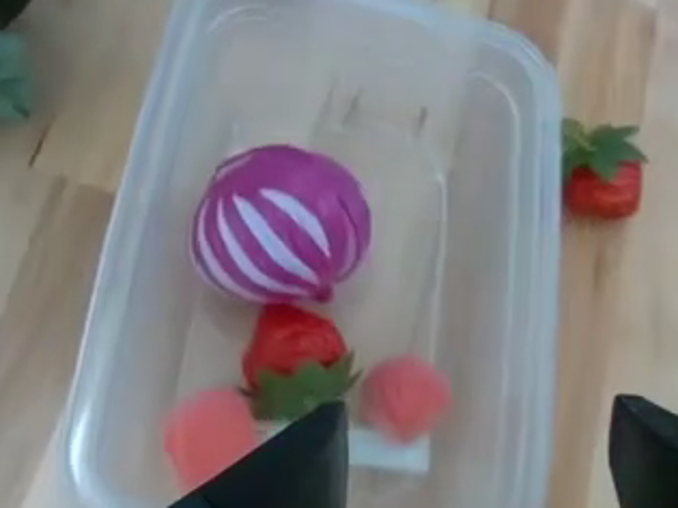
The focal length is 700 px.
- I'd like the distance from the camera to the pink-and-white striped ball seen at x=280, y=220. Use cm. Use a full sentence.
- From the lens, the pink-and-white striped ball seen at x=280, y=220 is about 19.3 cm away.
- Distance from the strawberry seen at x=293, y=351 to the pink-and-white striped ball seen at x=280, y=220, in cm? Use a full sentence.
- The 3D distance between the pink-and-white striped ball seen at x=280, y=220 and the strawberry seen at x=293, y=351 comes to 3.8 cm.
- Depth estimate for the spot at x=438, y=345, please. Use cm. Use a full sentence.
- The spot at x=438, y=345 lies at roughly 24.4 cm from the camera.
- Please determine whether the spot at x=102, y=132 is closer to the camera than the strawberry seen at x=293, y=351. True or false?
- false
- Is the spot at x=354, y=115 more than 40 cm from where the picture was taken? True or false?
- false
- Does the gap between the lens and the spot at x=1, y=323 exceed 46 cm? True or false?
- false
